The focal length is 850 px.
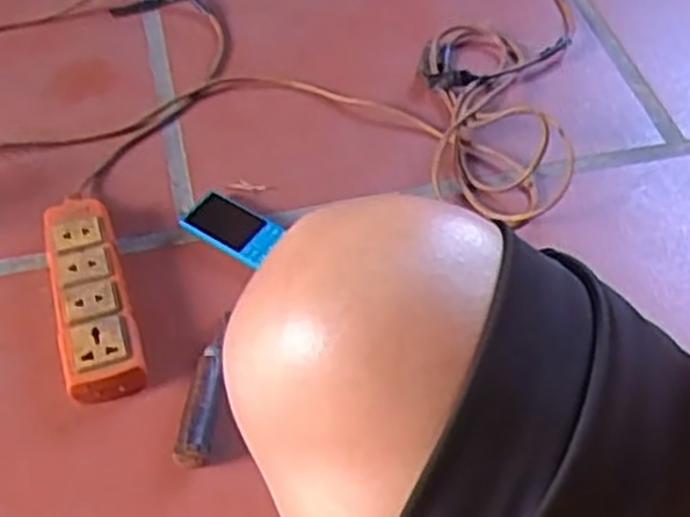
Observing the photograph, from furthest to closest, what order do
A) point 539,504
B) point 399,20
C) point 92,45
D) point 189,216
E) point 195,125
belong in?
point 399,20
point 92,45
point 195,125
point 189,216
point 539,504

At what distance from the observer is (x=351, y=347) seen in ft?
0.788

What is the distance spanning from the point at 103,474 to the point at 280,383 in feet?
1.564

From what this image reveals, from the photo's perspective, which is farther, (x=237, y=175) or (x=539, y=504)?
(x=237, y=175)

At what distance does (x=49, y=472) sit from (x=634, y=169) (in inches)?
24.70

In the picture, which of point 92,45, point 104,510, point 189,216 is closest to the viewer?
point 104,510

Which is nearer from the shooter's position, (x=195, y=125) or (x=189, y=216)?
(x=189, y=216)

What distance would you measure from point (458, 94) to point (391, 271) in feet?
2.321

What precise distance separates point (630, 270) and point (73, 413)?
0.512 metres

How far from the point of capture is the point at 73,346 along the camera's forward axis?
69.2 cm

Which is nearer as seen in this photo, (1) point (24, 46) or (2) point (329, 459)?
(2) point (329, 459)

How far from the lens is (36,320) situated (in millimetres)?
749

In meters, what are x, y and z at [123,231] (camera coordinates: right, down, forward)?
(-0.212, -0.026, 0.818)

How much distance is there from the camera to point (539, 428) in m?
0.243

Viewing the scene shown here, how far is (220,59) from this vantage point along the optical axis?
95.3cm

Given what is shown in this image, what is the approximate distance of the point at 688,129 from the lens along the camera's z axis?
0.913m

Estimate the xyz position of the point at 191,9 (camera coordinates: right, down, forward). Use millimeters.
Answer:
(-186, -303, 1040)

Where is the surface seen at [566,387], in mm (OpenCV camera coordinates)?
(65, 38, 248)

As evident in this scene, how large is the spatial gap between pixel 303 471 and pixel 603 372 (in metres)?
0.097

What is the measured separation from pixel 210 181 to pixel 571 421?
657 mm

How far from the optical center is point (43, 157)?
884mm

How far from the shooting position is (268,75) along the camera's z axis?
946mm

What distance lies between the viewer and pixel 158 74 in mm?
980
